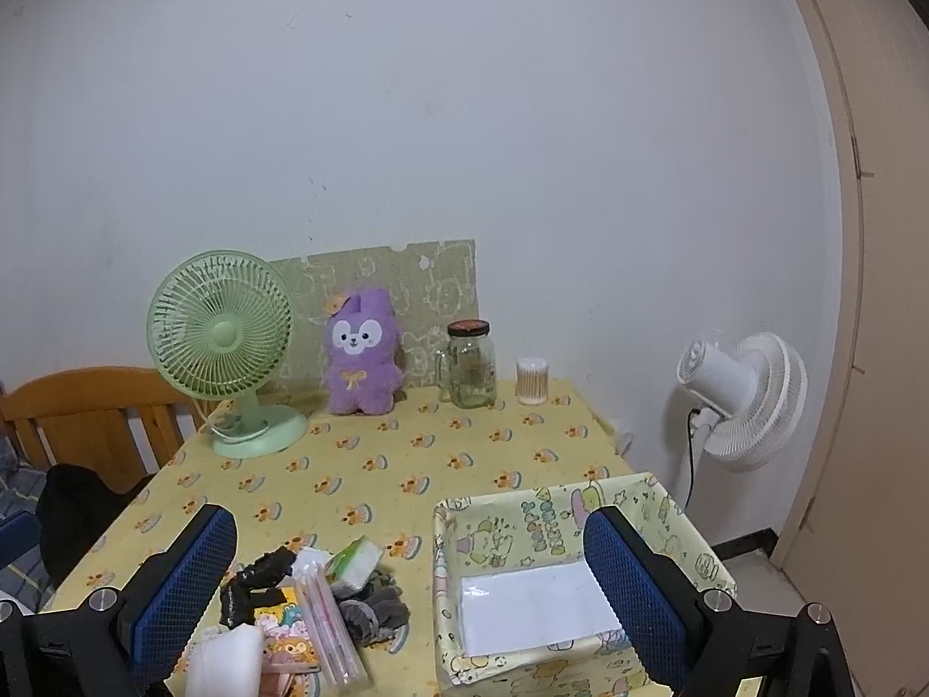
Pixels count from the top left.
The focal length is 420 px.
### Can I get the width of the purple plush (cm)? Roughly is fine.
12

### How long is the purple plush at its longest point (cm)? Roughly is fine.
22

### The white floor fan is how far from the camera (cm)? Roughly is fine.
60

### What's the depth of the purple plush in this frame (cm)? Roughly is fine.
71

